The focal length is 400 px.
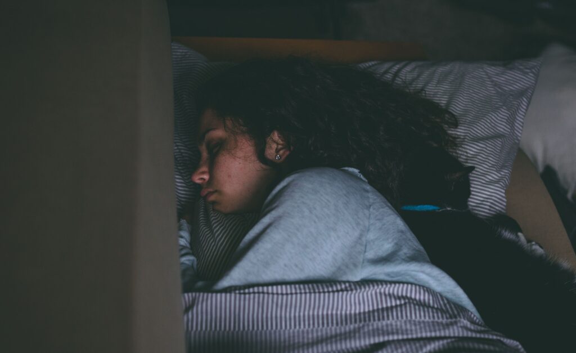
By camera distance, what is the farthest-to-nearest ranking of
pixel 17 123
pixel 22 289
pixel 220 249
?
pixel 220 249
pixel 17 123
pixel 22 289

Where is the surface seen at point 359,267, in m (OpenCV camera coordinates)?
(0.12, 0.16, 0.69)

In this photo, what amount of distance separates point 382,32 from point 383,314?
179cm

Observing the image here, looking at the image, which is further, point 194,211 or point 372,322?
point 194,211

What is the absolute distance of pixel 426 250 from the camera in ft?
2.81

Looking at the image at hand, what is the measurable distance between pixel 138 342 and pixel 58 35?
1.04 ft

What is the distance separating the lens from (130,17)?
1.43 ft

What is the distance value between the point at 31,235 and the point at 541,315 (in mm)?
814

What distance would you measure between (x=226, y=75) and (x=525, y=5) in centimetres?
196

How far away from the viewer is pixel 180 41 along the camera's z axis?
4.25ft

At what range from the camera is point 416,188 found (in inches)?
37.2

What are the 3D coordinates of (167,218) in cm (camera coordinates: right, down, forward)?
(-11, 4, 36)

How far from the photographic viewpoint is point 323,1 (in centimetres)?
179

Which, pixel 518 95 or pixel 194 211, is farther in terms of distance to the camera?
pixel 518 95

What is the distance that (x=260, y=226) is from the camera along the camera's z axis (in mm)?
649

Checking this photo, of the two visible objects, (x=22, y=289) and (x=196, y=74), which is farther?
(x=196, y=74)

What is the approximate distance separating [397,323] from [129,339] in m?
0.49

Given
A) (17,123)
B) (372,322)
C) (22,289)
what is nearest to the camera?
(22,289)

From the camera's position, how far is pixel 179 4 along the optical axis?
1.77 metres

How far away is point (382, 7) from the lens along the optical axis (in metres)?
2.21

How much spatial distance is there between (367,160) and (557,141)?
0.62 metres

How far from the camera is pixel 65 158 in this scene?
1.04 feet

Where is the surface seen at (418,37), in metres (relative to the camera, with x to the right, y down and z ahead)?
(0.68, -0.73, 2.11)
